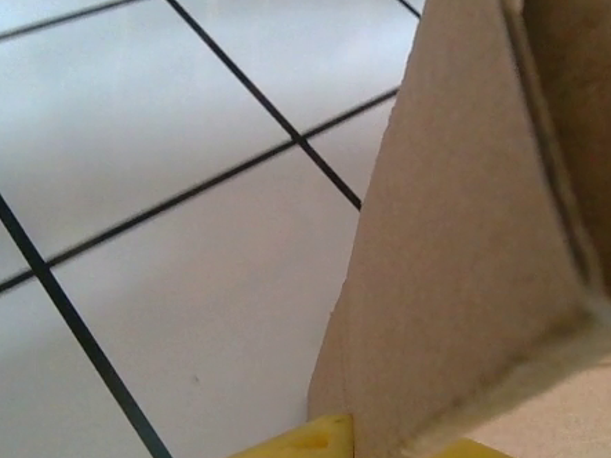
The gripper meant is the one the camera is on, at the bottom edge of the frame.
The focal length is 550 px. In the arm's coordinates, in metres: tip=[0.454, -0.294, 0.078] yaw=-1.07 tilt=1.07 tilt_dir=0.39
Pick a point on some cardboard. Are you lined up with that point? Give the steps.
Cardboard: pixel (534, 200)
Where the gripper would land if it went straight down: (364, 440)
Error right in the picture: about 0.001 m
Error up in the picture: about 0.004 m
Picture right, in the arm's axes = (cos(yaw), sin(yaw)) = (cos(-1.07), sin(-1.07)) = (0.480, -0.877)
Picture up, in the arm's axes = (-sin(yaw), cos(yaw)) = (0.877, 0.480)
Move = error right * picture right + error up * picture up = 0.001 * (0.480, -0.877) + 0.004 * (0.877, 0.480) = (0.004, 0.001) m
Target = tip + move = (0.454, -0.294) + (0.004, 0.001) = (0.458, -0.293) m
Length of the move = sqrt(0.004^2 + 0.001^2) = 0.004 m
Lined up (within 0.02 m)? 0.004 < 0.02, so yes
